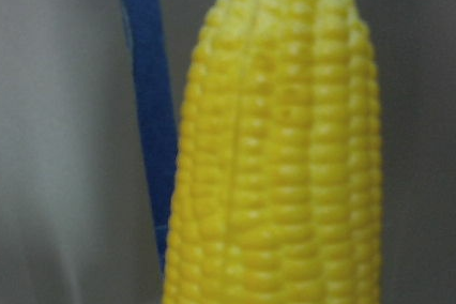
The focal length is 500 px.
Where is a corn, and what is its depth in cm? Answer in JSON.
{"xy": [276, 221], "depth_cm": 9.9}
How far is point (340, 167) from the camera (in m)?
0.099
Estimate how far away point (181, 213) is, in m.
0.110
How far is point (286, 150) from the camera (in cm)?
9.7
